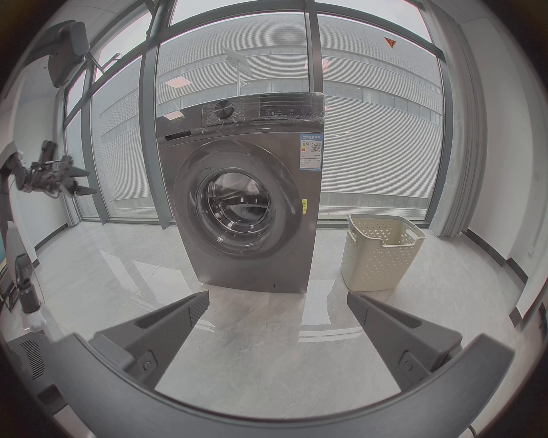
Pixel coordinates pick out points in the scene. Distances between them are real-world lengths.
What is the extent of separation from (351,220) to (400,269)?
14.79 inches

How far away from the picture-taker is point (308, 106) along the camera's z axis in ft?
1.165

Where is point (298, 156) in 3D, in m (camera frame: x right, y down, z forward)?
(0.073, -0.187, 0.428)

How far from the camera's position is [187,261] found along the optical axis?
93.0cm

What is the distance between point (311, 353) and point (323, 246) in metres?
0.746

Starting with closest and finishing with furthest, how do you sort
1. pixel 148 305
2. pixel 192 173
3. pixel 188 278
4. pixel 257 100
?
pixel 257 100, pixel 192 173, pixel 148 305, pixel 188 278

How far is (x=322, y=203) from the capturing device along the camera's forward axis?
4.174 ft

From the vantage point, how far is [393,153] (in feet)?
3.273

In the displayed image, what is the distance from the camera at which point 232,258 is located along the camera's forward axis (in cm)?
63.2

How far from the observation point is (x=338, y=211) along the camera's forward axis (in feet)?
4.246

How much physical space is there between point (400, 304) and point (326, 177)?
1.016m

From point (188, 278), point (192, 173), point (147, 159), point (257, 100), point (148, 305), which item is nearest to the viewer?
point (257, 100)

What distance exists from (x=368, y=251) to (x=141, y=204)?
7.261 ft

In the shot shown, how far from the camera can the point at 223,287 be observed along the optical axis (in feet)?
2.423

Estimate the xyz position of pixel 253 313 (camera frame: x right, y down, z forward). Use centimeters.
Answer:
(-9.9, 44.1, 61.3)

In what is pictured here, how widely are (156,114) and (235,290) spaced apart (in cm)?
167.4

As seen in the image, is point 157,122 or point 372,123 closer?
point 157,122

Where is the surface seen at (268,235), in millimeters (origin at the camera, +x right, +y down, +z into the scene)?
(-23, 64, 564)

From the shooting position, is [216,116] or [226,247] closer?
[216,116]

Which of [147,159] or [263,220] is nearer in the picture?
[263,220]

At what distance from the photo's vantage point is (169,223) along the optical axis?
141.5 centimetres

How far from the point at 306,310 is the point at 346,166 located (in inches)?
42.26

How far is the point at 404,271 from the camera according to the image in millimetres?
598
